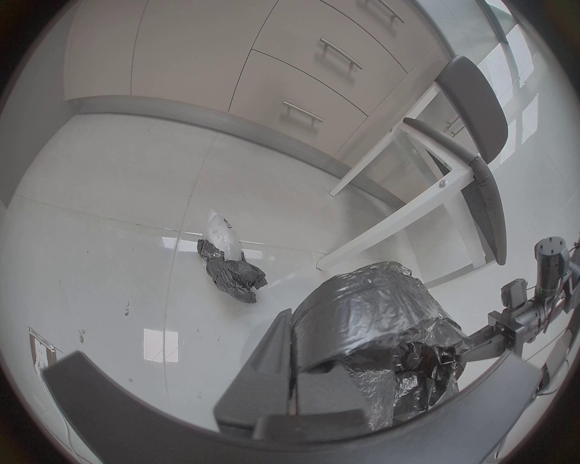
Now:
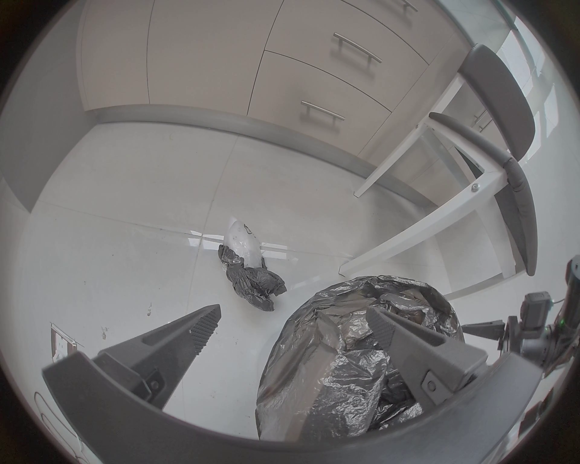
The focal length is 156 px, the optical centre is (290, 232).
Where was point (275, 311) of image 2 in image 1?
[257, 304]
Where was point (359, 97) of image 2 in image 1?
[338, 100]
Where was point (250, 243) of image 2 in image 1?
[230, 237]
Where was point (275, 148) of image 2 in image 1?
[254, 146]
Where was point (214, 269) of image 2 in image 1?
[194, 264]
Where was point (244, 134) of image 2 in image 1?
[223, 131]
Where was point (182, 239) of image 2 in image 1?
[158, 236]
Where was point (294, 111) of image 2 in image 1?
[275, 111]
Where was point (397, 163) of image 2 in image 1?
[371, 165]
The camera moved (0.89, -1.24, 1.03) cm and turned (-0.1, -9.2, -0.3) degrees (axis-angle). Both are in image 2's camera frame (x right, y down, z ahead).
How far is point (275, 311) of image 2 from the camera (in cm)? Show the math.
Same point in image 1: (257, 304)
Lens distortion: too large to triangulate
Depth ≈ 32.2 cm
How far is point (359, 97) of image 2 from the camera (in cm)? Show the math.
Same point in image 1: (338, 100)
Lens distortion: too large to triangulate
Depth ≈ 37.4 cm
